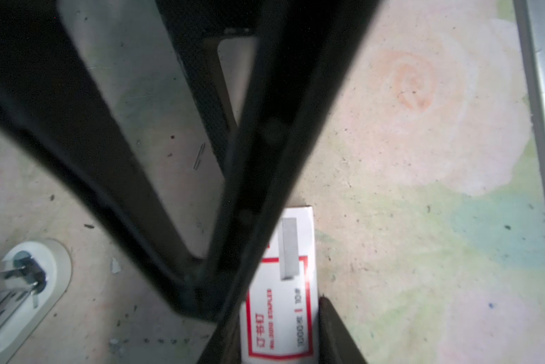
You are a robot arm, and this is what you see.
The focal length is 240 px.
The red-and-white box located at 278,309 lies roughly 1 cm from the fingertips.
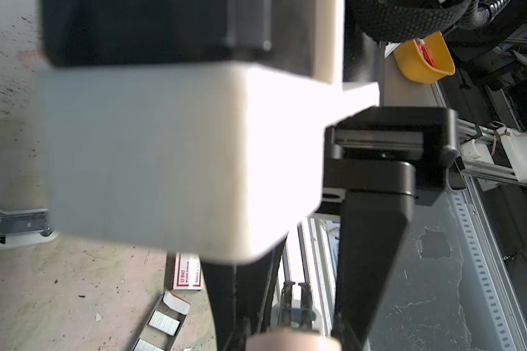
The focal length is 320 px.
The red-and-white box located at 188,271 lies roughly 25 cm from the fingertips.
